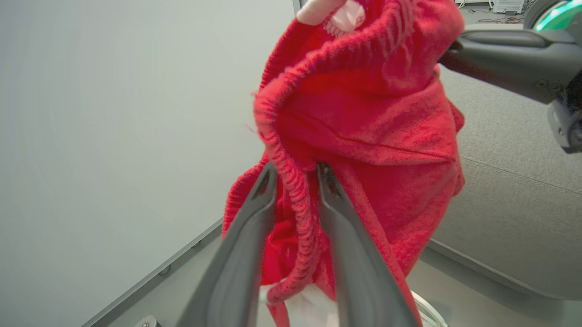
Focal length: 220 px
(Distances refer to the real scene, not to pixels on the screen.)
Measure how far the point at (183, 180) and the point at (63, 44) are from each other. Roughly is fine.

357 millimetres.

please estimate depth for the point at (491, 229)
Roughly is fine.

389 millimetres.

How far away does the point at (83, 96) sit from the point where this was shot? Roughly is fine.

384 millimetres.

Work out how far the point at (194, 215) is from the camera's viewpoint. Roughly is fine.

642 millimetres.

